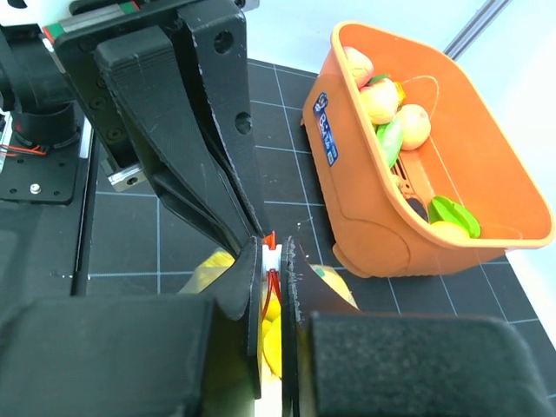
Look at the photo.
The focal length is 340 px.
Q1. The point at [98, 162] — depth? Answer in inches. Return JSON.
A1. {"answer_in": 16.8}

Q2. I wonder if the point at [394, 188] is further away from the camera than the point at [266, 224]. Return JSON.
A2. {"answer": true}

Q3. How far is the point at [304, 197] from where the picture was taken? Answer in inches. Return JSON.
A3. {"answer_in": 20.6}

